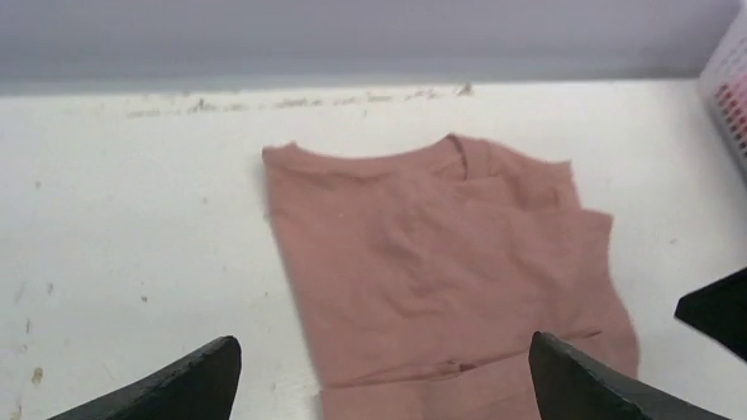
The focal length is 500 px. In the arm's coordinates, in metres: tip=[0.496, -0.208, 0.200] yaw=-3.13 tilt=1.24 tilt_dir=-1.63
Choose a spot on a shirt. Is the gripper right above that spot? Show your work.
Shirt: at (443, 246)
Spot straight below the gripper: (329, 409)
Offset right in the image ≈ 0.080 m
Offset up in the image ≈ 0.125 m
Image right, in the arm's axes = (cos(yaw), sin(yaw)) = (cos(-3.13), sin(-3.13)) = (-1.000, -0.012)
Image up, in the arm's axes = (-sin(yaw), cos(yaw)) = (0.012, -1.000)
Move = offset right × image right + offset up × image up = 0.080 × (-1.000, -0.012) + 0.125 × (0.012, -1.000) = (-0.079, -0.126) m
New position = tip + move = (0.496, -0.208) + (-0.079, -0.126) = (0.417, -0.334) m
Distance to move = √((-0.079)² + (-0.126)²) = 0.149 m
Lined up (within 0.02 m)? 0.149 ≥ 0.02, so no
